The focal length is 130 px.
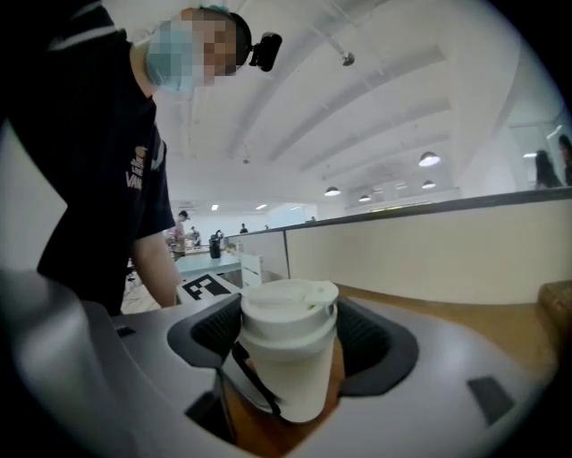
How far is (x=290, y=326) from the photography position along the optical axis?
7.9 centimetres

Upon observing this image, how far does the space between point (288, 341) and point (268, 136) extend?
4052 millimetres

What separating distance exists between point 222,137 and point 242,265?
3374 mm

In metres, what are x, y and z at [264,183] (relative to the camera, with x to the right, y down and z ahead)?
(-0.875, -1.635, 4.586)

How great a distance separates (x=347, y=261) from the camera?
0.506 metres

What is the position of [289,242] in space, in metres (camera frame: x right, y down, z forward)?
(0.002, 0.079, 0.809)

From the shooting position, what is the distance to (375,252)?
16.19 inches

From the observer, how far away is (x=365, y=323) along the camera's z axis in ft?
0.209

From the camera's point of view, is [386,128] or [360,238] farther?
[386,128]

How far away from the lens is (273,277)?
1013 mm

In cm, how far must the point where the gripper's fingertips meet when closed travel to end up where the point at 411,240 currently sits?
42.8

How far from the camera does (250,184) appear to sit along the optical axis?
4378mm

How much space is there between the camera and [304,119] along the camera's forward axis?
2.732 meters

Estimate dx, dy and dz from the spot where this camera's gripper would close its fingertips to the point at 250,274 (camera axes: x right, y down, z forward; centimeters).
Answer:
(-26.7, 26.6, 81.6)

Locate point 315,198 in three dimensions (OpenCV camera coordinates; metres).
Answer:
(1.125, -1.360, 5.612)

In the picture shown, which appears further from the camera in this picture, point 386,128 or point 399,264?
point 386,128

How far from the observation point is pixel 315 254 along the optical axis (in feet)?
2.105

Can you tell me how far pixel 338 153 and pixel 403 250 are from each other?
443.8 cm

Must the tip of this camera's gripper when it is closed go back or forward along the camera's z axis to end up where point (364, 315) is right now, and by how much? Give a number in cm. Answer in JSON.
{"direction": "back", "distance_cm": 3.9}

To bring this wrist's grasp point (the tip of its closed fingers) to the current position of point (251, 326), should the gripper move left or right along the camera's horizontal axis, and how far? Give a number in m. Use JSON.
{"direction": "left", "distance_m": 0.021}

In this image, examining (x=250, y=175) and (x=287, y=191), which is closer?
(x=250, y=175)

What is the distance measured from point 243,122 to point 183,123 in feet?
4.321

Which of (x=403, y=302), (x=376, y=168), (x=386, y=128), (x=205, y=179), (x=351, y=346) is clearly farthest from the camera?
(x=376, y=168)

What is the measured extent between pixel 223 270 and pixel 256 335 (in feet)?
3.789

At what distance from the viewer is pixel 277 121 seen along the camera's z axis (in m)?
2.692

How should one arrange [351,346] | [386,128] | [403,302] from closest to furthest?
1. [351,346]
2. [403,302]
3. [386,128]

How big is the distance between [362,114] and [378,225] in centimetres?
362.3
